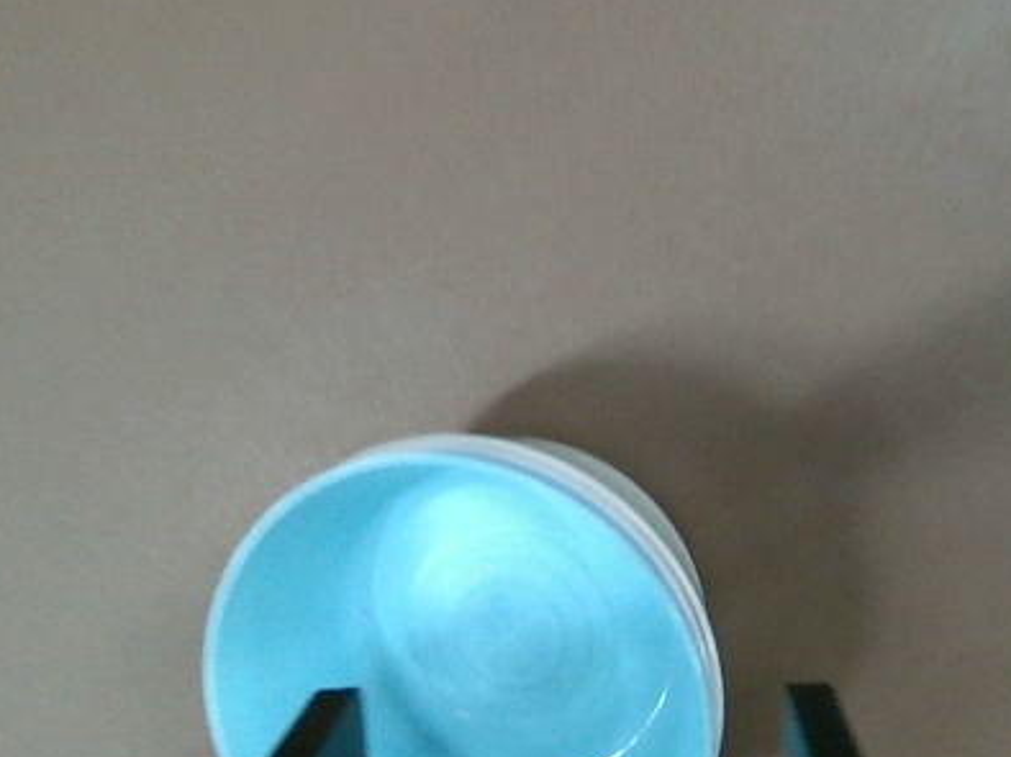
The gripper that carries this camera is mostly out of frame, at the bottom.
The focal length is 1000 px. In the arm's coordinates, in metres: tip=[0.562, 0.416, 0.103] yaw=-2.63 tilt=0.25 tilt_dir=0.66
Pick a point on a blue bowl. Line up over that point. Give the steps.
Blue bowl: at (506, 596)
Going straight down, the gripper lands at: (685, 544)
Gap right in the image ≈ -0.040 m
Gap up in the image ≈ -0.010 m
Image right, in the arm's axes = (cos(yaw), sin(yaw)) = (cos(-2.63), sin(-2.63)) = (-0.872, -0.490)
Image up, in the arm's axes = (-sin(yaw), cos(yaw)) = (0.490, -0.872)
Move = gap right × image right + gap up × image up = -0.040 × (-0.872, -0.490) + (-0.010) × (0.490, -0.872) = (0.030, 0.028) m
Target = tip + move = (0.562, 0.416) + (0.030, 0.028) = (0.592, 0.444) m
Distance to move = √(0.030² + 0.028²) = 0.041 m
Lined up before the move (within 0.02 m)? 0.041 ≥ 0.02, so no
